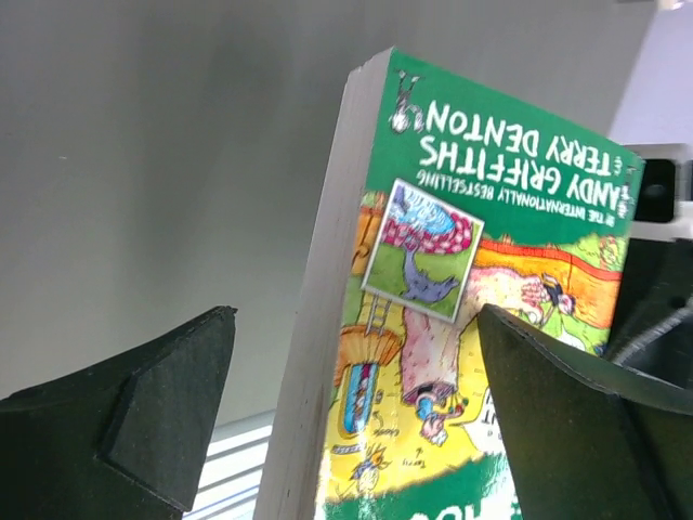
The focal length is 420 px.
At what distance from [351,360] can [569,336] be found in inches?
3.76

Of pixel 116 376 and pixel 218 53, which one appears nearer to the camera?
pixel 116 376

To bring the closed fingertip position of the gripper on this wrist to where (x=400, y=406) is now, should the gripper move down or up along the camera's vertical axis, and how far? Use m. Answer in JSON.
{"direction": "down", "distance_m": 0.026}

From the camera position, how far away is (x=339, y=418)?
122 mm

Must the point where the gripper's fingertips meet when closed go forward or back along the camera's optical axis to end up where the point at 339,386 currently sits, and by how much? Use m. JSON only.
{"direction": "back", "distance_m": 0.028}

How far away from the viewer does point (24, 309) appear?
213 mm

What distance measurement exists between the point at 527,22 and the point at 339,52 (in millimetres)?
242

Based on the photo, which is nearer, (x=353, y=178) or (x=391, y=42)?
(x=353, y=178)

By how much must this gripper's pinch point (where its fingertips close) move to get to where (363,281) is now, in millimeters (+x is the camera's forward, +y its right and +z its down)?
(-26, 2, -13)

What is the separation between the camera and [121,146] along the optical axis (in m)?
0.217

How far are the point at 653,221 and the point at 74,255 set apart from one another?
1.076 feet

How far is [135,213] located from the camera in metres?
0.233

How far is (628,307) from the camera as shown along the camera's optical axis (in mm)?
223

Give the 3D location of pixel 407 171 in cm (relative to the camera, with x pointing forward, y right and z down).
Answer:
(12.8, 1.7, -2.7)

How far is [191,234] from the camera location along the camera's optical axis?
0.849 ft

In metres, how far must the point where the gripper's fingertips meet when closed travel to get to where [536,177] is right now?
0.081

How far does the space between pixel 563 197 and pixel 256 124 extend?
0.184 meters

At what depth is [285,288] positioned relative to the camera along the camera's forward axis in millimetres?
325

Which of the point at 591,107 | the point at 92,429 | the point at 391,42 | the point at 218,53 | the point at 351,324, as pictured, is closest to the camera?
the point at 92,429

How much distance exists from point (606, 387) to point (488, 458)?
8.7cm

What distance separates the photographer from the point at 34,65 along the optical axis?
0.601 feet

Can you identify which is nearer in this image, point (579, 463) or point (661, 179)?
point (579, 463)

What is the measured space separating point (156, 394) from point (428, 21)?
1.091ft

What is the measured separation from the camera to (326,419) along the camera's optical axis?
0.121 meters

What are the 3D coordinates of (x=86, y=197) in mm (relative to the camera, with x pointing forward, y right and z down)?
(214, -136, -32)

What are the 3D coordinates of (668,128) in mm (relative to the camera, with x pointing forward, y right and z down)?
(672, 508, -212)

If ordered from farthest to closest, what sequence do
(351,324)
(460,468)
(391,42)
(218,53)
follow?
(391,42) > (218,53) > (460,468) > (351,324)
